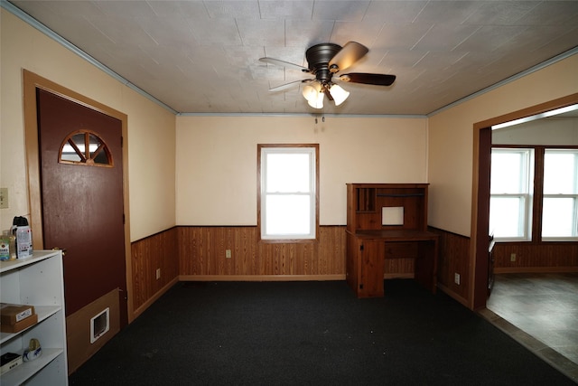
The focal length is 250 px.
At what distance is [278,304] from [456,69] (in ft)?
10.5

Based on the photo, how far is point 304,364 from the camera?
2088 mm

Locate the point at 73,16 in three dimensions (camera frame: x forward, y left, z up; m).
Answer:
(1.62, 1.41, 1.15)

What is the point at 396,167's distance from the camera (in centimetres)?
394

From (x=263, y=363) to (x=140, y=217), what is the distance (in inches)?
81.5

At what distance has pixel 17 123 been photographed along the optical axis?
5.17 feet

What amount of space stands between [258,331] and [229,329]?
0.31 meters

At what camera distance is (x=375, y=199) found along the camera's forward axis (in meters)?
3.77

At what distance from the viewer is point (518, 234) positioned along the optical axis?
14.0ft

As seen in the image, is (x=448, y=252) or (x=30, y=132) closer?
(x=30, y=132)

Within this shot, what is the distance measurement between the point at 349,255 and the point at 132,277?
281cm

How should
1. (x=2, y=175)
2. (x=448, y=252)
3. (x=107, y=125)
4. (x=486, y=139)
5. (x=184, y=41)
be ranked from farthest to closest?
(x=448, y=252) → (x=486, y=139) → (x=107, y=125) → (x=184, y=41) → (x=2, y=175)

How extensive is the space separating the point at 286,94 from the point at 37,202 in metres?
2.50

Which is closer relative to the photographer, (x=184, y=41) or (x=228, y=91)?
(x=184, y=41)

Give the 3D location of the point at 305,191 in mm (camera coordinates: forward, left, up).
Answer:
(3939, -266, 29)

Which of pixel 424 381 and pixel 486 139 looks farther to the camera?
pixel 486 139

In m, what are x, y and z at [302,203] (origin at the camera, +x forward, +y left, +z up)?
(3.95, -0.21, -0.17)

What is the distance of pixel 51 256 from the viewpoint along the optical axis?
4.97 ft

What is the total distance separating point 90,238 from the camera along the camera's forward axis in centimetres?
216

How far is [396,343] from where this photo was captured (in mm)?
2354

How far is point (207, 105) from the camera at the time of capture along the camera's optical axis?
344 cm

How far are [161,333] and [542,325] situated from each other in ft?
13.1

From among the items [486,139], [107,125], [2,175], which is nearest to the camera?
[2,175]
